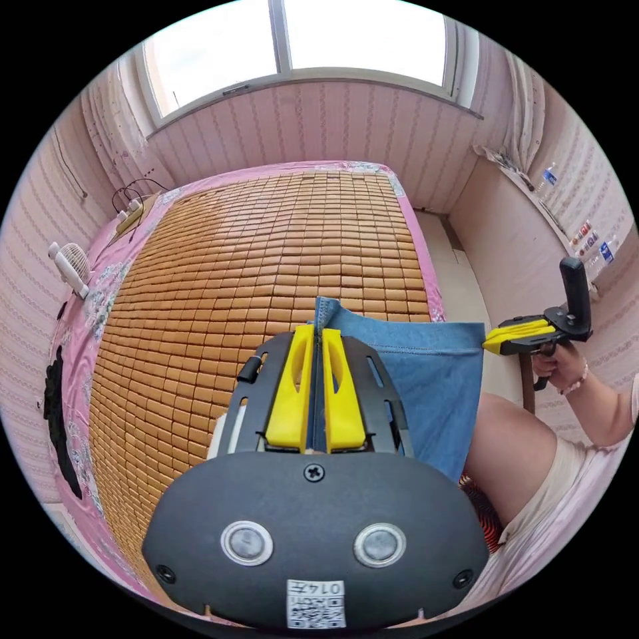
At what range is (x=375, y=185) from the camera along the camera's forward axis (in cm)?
53.1

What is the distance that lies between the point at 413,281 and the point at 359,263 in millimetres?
123

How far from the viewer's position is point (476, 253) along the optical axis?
43.70 inches

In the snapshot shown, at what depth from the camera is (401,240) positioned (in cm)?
41.5

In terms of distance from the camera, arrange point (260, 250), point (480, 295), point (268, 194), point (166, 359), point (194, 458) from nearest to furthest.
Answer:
1. point (194, 458)
2. point (166, 359)
3. point (260, 250)
4. point (268, 194)
5. point (480, 295)

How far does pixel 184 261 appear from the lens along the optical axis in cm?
42.9

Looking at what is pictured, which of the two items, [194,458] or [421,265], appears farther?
[421,265]

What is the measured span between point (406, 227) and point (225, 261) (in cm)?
47.9

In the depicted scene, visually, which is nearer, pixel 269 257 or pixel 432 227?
pixel 269 257

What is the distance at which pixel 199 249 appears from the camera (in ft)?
1.452

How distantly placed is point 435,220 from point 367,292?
66.63 inches

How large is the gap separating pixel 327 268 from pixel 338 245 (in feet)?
0.241

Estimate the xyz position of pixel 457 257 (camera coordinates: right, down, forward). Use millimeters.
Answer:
(1100, -551, 1224)

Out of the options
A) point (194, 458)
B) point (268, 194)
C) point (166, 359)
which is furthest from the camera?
point (268, 194)

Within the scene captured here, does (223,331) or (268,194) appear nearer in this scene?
(223,331)

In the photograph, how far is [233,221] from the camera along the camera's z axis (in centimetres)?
48.1

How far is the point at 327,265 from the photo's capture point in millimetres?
391

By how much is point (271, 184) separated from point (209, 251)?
363 mm

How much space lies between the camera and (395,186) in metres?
0.526

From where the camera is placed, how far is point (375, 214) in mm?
461

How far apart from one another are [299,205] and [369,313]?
1.310 feet

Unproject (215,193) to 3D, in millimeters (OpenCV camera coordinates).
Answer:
(-432, -541, 578)

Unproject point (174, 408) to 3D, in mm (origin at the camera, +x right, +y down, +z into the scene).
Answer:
(-294, 164, 284)
